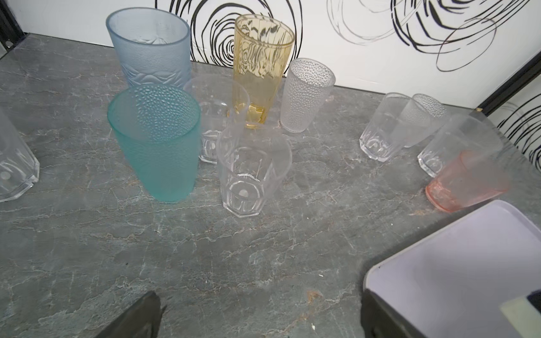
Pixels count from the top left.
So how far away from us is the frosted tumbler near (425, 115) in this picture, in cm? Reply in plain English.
The camera sees the frosted tumbler near (425, 115) at a depth of 39.9cm.
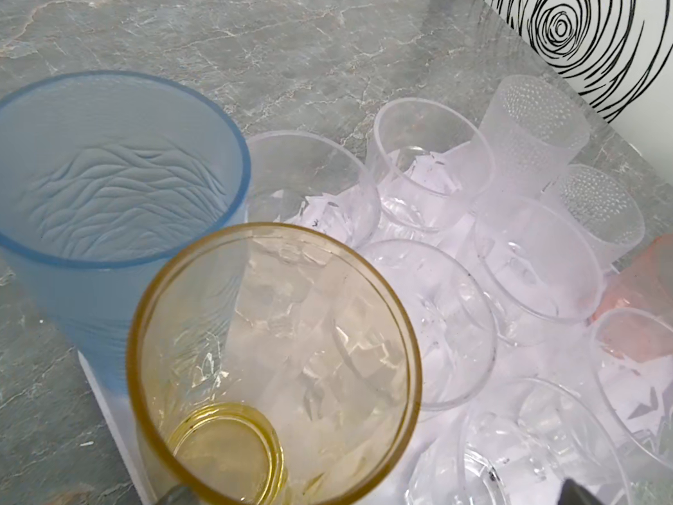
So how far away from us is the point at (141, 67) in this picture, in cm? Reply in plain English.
The camera sees the point at (141, 67) at a depth of 38.8cm.
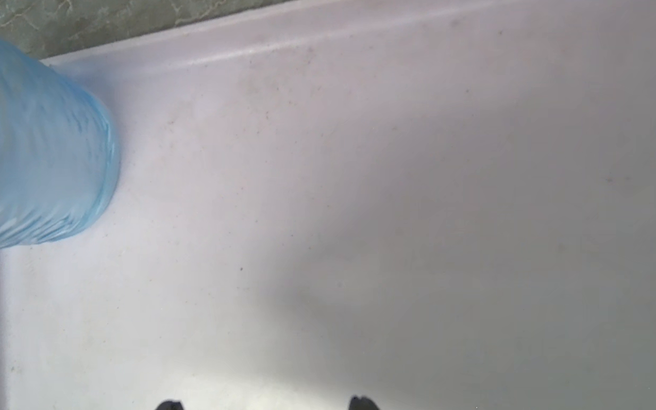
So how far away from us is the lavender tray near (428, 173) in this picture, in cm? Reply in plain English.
The camera sees the lavender tray near (428, 173) at a depth of 13.1cm.
